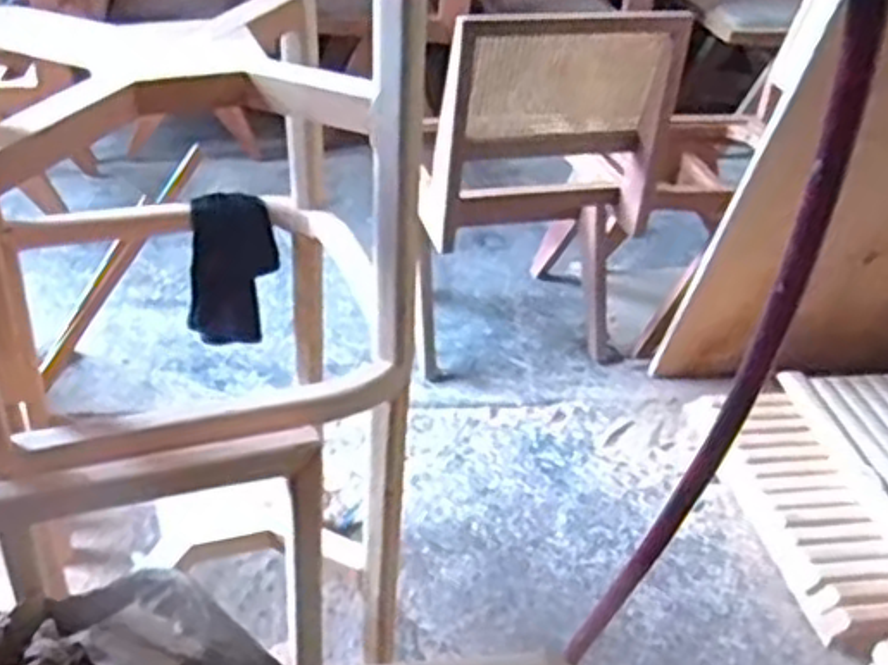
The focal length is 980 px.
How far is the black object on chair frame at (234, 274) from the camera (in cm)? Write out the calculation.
Endpoints: (236, 192), (233, 344)
Physical span ≈ 24.3 cm
Apparent span = √((236 − 233)² + (344 − 192)²) = 152 px
Distance = focal length × physical span ÷ apparent span = 980 × 24.3 ÷ 152 = 156.7 cm
